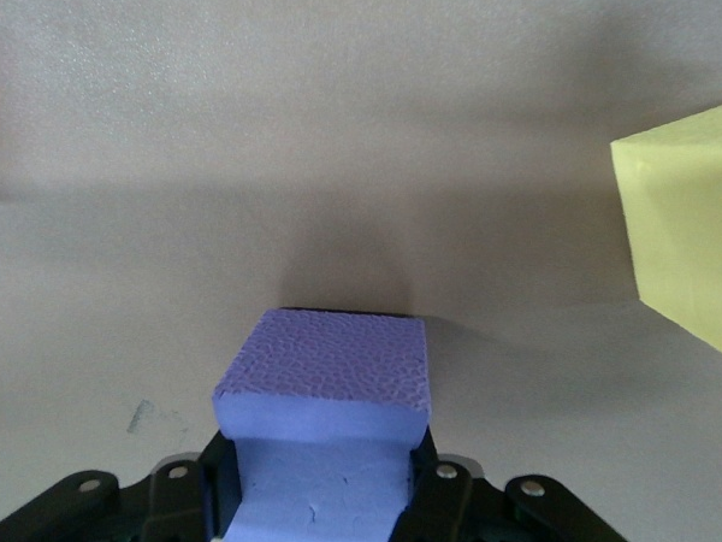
**Question:** Are the camera and point (122, 0) separated by more than 9 cm?
**Answer:** Yes.

**Question:** Check whether the distance from the camera to point (616, 217) exceeds 8 cm.
**Answer:** Yes.

**Question:** In this picture, how far from the camera is point (465, 504) in centimetres?
**Answer:** 10.3 cm.

**Question:** Order point (154, 483) and point (474, 77) by distance to the camera: which is closest?
**Answer:** Point (154, 483).

**Question:** If I drew a straight line from point (639, 217) to point (474, 77), how long would it be in centimetres?
**Answer:** 7.2 cm.

**Question:** What's the depth of point (441, 484) in this frame in centimetres?
**Answer:** 11.1 cm.

